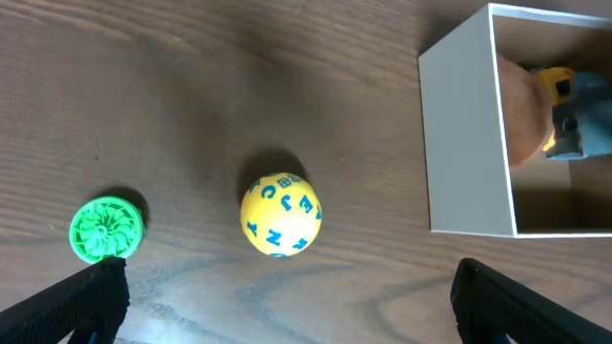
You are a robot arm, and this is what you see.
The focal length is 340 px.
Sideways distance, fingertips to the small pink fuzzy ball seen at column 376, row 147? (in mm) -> I don't see the small pink fuzzy ball anywhere in the frame.
At which pixel can you see a yellow ball, and how far away, in mm? -> column 280, row 215, 250 mm
